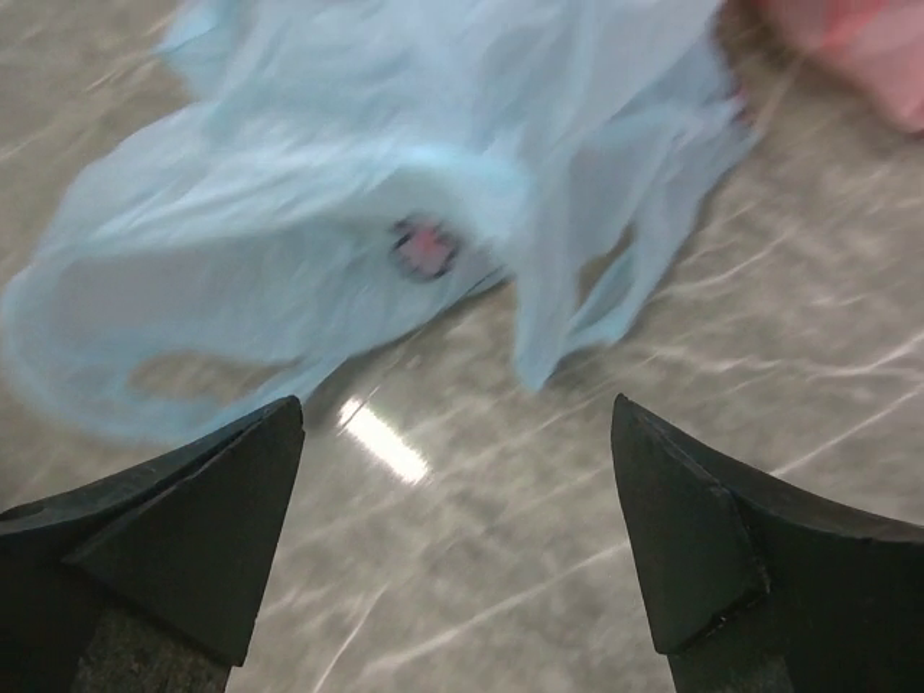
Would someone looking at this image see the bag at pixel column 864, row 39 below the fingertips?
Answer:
no
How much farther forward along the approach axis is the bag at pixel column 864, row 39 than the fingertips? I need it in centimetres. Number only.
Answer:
17.7
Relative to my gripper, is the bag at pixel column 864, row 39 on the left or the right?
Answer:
right
